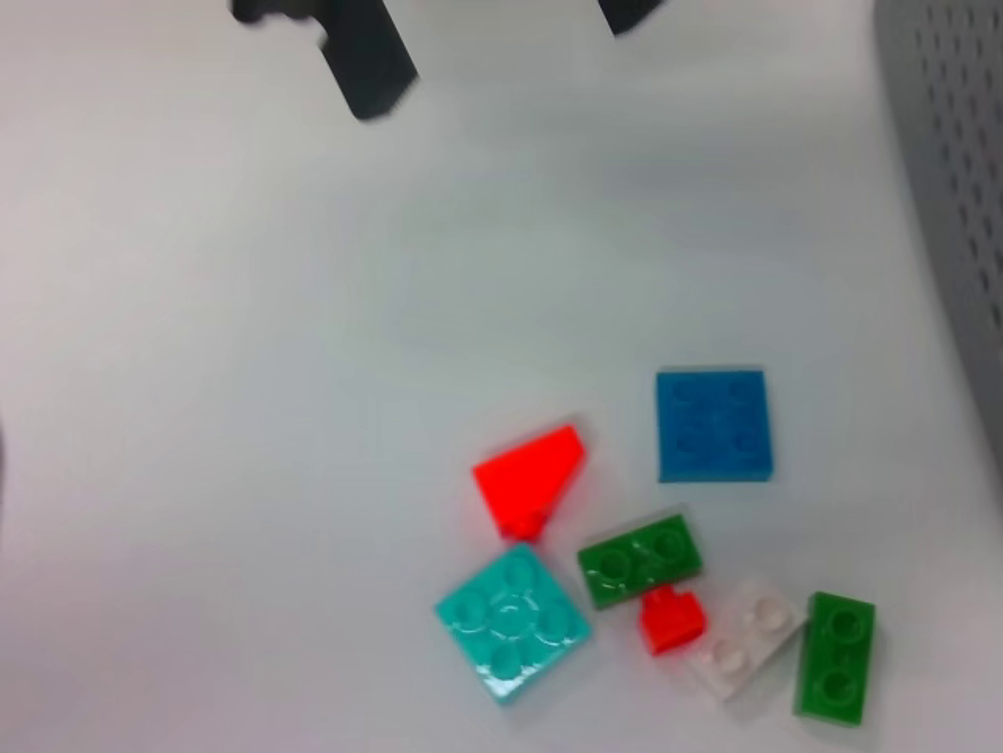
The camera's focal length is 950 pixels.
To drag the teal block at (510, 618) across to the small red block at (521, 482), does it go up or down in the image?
up

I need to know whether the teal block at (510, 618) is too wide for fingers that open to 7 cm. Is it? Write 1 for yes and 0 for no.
0

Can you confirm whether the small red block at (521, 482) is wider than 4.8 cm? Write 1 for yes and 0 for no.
0

